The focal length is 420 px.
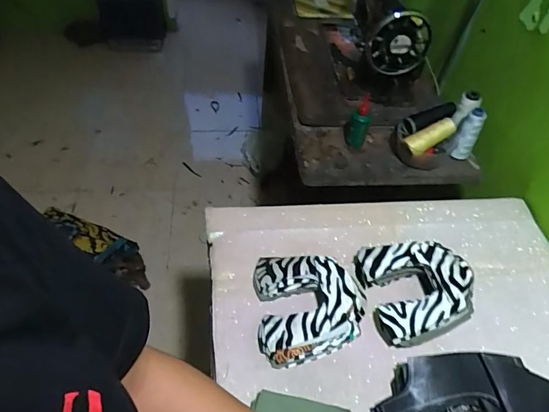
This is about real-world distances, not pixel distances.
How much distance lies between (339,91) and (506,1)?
1.268ft

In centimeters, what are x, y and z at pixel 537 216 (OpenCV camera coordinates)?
(50.4, 2.0, 81.4)

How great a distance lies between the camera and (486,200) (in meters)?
0.820

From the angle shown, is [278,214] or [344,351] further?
[278,214]

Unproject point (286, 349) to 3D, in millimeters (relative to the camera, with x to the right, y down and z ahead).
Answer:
(16, 198, 578)

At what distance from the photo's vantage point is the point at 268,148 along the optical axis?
1.869 metres

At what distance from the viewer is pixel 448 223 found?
76.8cm

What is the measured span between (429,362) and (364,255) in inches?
7.73

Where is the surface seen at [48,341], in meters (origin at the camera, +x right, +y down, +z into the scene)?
(-0.111, 0.066, 0.203)

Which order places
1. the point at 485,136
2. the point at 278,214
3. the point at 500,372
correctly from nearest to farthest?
1. the point at 500,372
2. the point at 278,214
3. the point at 485,136

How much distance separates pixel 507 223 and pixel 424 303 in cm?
29.4

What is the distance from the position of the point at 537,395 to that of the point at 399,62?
69.7 centimetres

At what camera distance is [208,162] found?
2.011 metres

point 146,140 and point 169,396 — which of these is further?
point 146,140

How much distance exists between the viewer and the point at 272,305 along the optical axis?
64.8 centimetres

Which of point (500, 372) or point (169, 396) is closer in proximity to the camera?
point (169, 396)

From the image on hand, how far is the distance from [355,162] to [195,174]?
1121 millimetres

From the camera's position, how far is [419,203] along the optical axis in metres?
0.808

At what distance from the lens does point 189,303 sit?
1.529 metres

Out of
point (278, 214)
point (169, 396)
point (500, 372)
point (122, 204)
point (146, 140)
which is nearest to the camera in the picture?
point (169, 396)

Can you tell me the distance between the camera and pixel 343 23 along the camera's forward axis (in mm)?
1215

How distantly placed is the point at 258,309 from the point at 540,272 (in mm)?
488

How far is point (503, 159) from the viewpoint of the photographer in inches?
35.81
